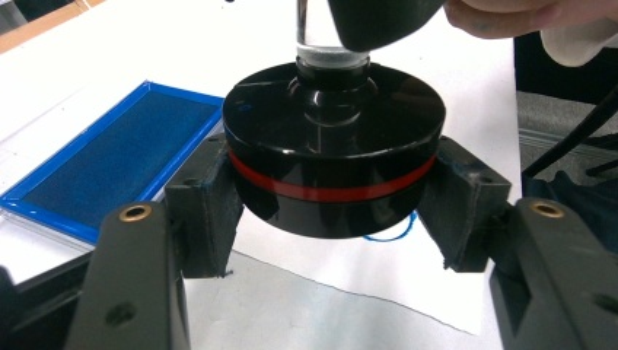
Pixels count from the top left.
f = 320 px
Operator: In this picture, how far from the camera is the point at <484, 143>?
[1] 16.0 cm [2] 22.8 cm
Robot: [2] 22.8 cm
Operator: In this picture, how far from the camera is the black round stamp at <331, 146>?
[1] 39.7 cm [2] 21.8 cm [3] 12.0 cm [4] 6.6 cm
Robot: [4] 6.6 cm
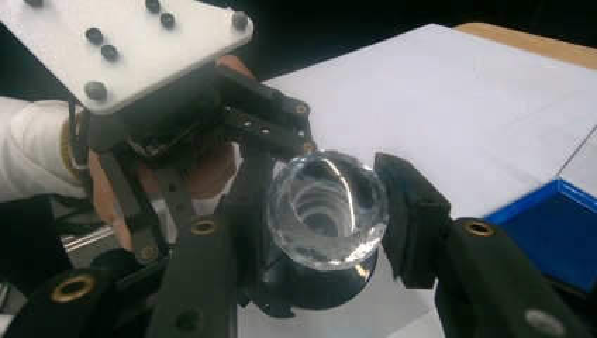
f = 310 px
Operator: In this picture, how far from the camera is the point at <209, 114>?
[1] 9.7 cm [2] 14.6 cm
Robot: [2] 14.6 cm
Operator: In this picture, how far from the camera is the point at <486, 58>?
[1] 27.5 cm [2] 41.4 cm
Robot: [2] 41.4 cm
